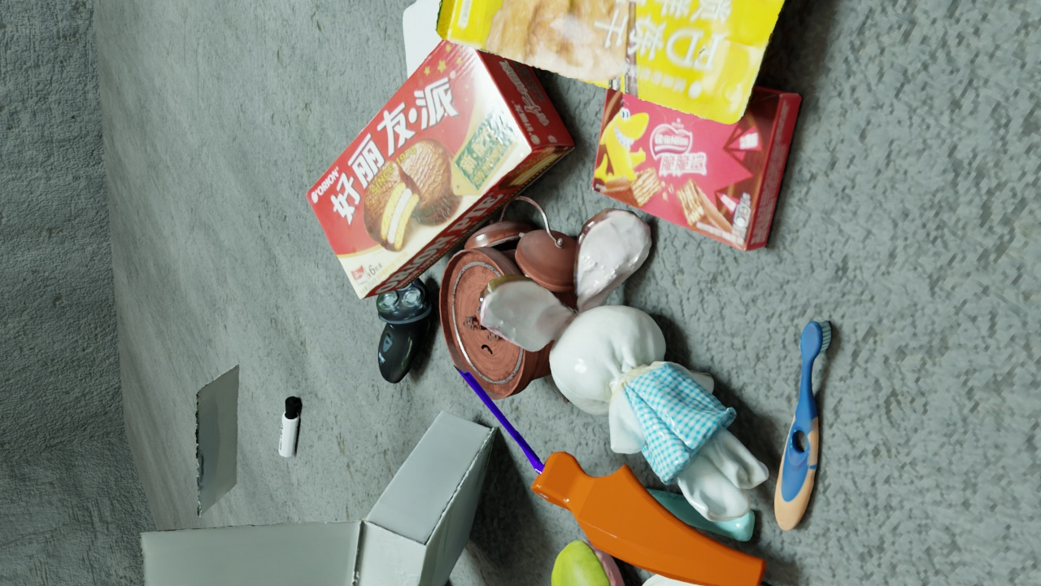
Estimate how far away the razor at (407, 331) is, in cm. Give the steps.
Opposite edges: (397, 289), (399, 381)
Actual size across the line of sight: about 9.5 cm
Size in pixels = sqrt((399 - 397)^2 + (381 - 289)^2) = 92 px
Focal length: about 750 px
Distance = focal length * actual size / size in pixels = 750 * 9.5 / 92 = 77.4 cm
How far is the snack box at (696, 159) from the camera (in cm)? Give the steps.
Opposite edges: (593, 166), (786, 166)
Actual size across the line of sight: about 11.9 cm
Size in pixels = 786 - 593 = 193 px
Distance = focal length * actual size / size in pixels = 750 * 11.9 / 193 = 46.2 cm
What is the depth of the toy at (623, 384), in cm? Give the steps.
Opposite edges: (580, 242), (750, 511)
Actual size across the line of sight: about 20.9 cm
Size in pixels = sqrt((750 - 580)^2 + (511 - 242)^2) = 318 px
Distance = focal length * actual size / size in pixels = 750 * 20.9 / 318 = 49.3 cm
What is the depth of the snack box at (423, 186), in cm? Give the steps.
Opposite edges: (330, 245), (534, 74)
Actual size across the line of sight: about 21.9 cm
Size in pixels = sqrt((534 - 330)^2 + (245 - 74)^2) = 266 px
Distance = focal length * actual size / size in pixels = 750 * 21.9 / 266 = 61.7 cm
